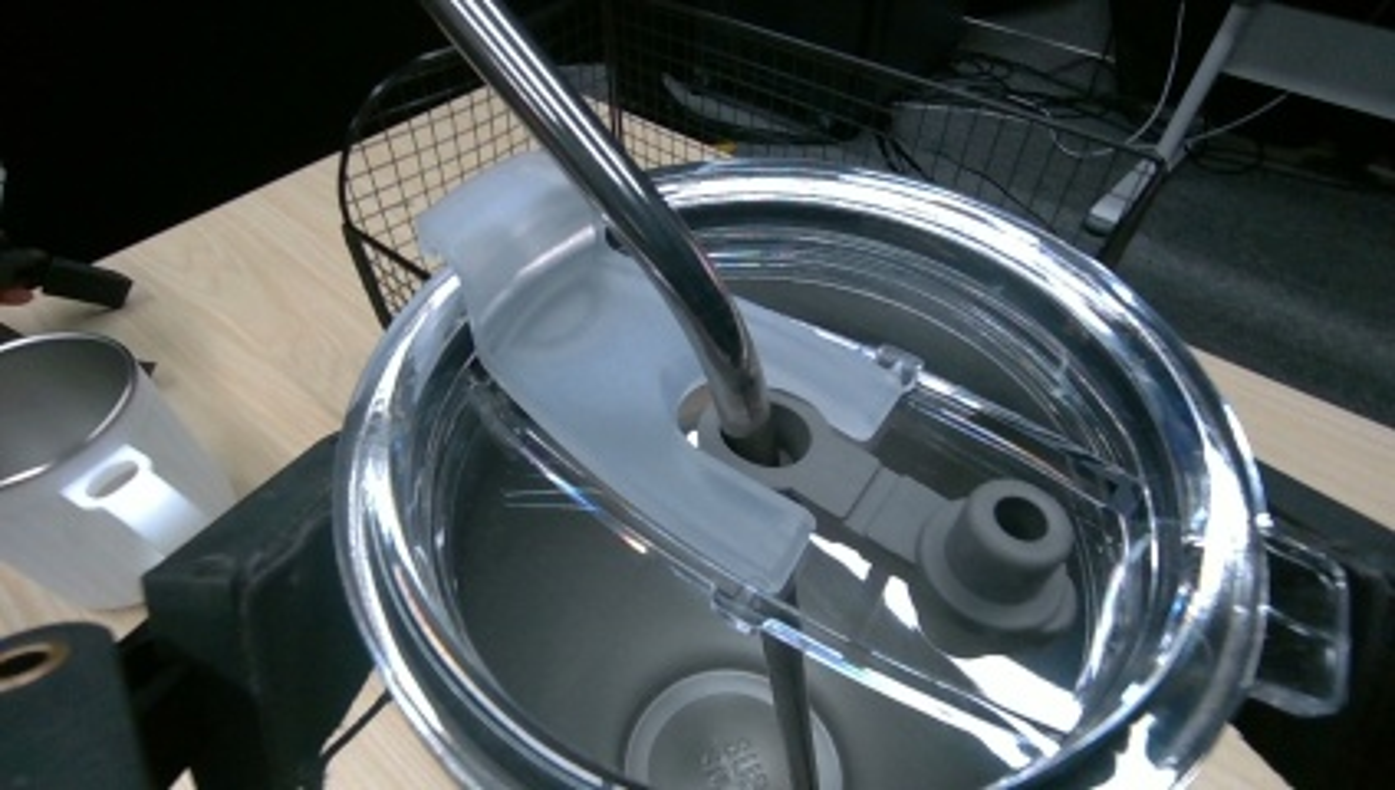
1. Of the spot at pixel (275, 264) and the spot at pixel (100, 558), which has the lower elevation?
The spot at pixel (275, 264)
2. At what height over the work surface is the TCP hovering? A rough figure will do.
9 in
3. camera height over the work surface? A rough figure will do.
12 in
